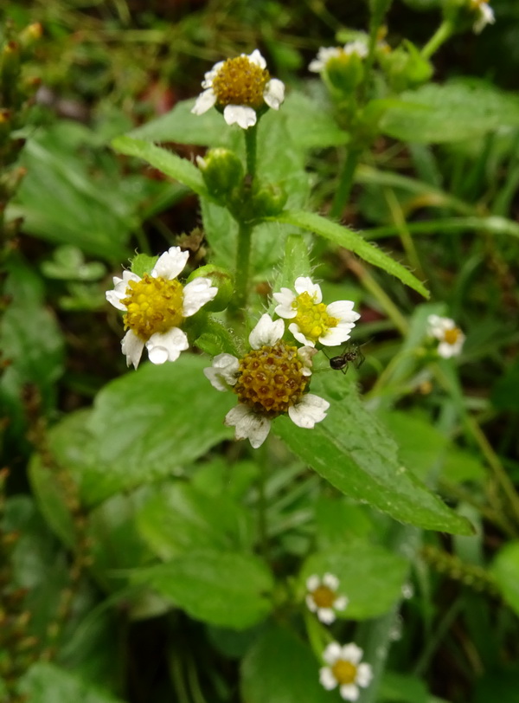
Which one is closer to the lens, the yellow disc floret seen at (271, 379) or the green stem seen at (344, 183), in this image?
The yellow disc floret
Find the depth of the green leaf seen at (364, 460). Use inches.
2.2 inches
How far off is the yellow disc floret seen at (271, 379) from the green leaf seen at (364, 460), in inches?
0.3 inches
